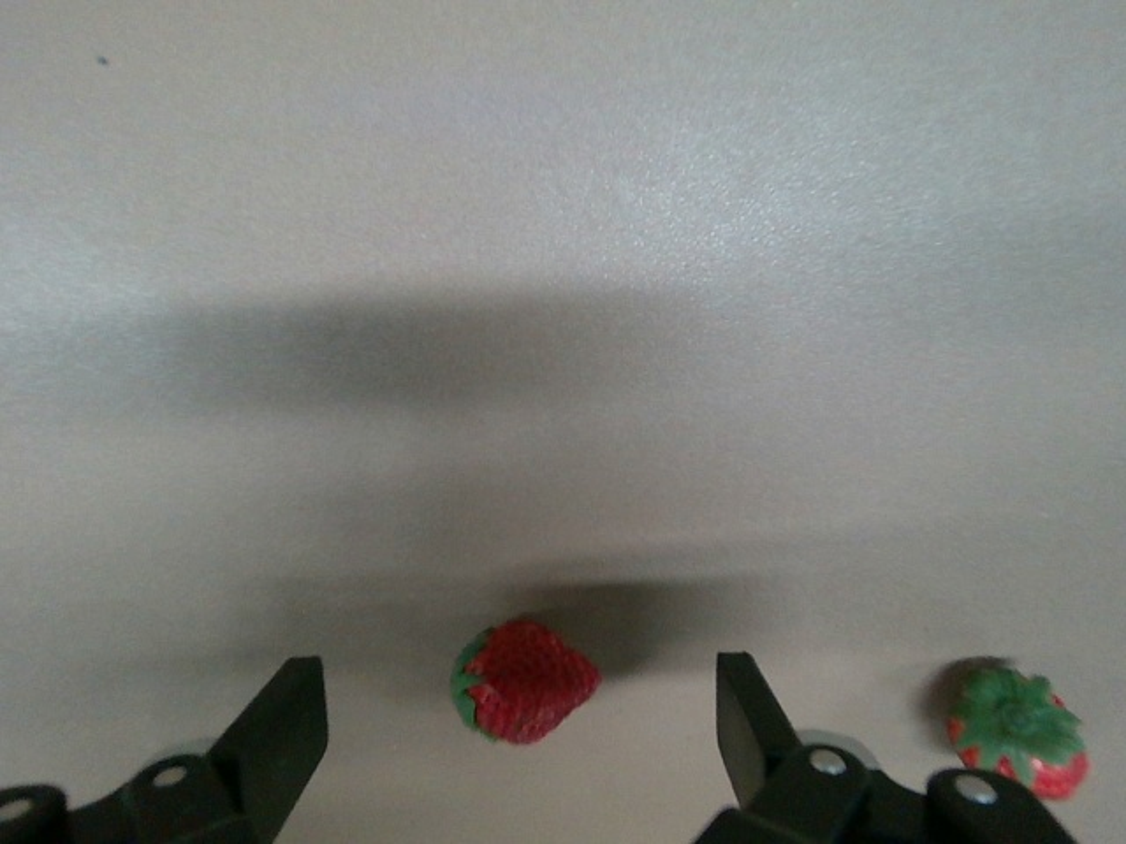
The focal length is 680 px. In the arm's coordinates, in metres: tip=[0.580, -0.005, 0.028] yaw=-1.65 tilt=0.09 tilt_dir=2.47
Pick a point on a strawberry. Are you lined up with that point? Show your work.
Strawberry: pixel (518, 681)
Going straight down, the gripper lands at: (530, 632)
Error right in the image ~ -0.002 m
Error up in the image ~ -0.009 m
Image right, in the arm's axes = (cos(yaw), sin(yaw)) = (cos(-1.65), sin(-1.65)) = (-0.079, -0.997)
Image up, in the arm's axes = (-sin(yaw), cos(yaw)) = (0.997, -0.079)
Move = error right * image right + error up * image up = -0.002 * (-0.079, -0.997) + (-0.009) * (0.997, -0.079) = (-0.009, 0.003) m
Target = tip + move = (0.580, -0.005) + (-0.009, 0.003) = (0.571, -0.002) m
Distance to move = sqrt((-0.009)**2 + 0.003**2) = 0.009 m
Lined up (within 0.02 m)? 0.009 < 0.02, so yes
